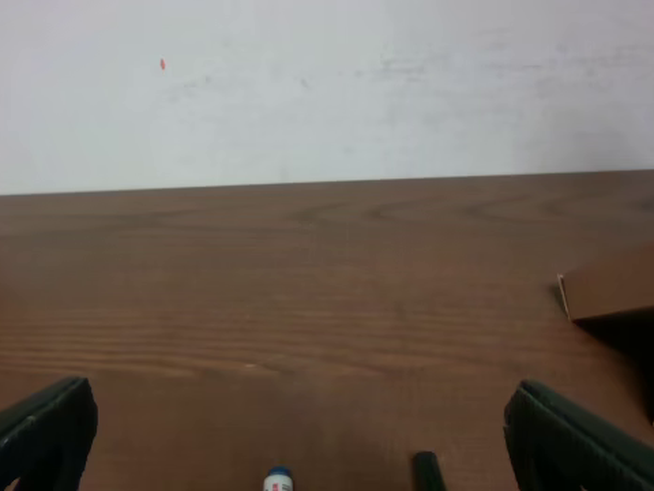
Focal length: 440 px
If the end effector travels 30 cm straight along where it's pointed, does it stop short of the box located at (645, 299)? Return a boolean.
false

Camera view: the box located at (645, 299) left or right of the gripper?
right

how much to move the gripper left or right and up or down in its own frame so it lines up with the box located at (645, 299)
20.9 cm to the right; 7.2 cm down

